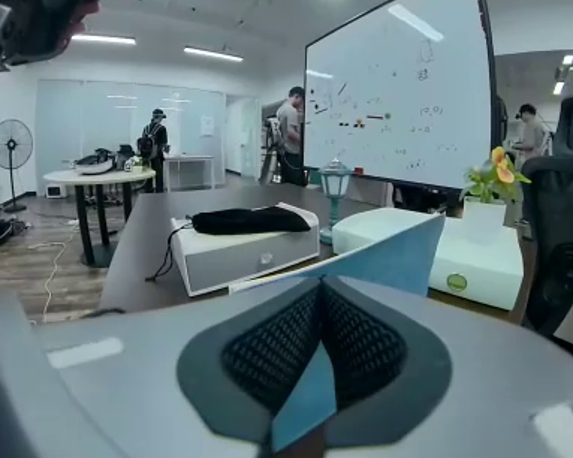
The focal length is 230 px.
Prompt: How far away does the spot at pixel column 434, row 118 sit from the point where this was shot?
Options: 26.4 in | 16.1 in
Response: 26.4 in

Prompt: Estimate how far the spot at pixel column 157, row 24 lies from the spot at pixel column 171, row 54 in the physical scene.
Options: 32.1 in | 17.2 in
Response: 32.1 in

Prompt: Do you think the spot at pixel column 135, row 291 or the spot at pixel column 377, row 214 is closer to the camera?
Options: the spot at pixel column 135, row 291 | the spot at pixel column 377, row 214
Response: the spot at pixel column 135, row 291

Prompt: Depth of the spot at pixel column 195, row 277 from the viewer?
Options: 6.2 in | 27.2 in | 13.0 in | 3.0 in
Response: 13.0 in

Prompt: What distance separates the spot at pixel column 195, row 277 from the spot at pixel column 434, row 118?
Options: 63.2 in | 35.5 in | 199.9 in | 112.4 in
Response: 35.5 in

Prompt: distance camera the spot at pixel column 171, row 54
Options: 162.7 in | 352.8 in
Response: 162.7 in

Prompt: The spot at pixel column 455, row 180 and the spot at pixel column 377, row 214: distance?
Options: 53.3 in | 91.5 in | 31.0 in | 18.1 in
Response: 18.1 in

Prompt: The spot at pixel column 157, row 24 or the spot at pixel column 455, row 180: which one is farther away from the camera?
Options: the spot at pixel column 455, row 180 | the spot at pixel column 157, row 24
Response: the spot at pixel column 157, row 24

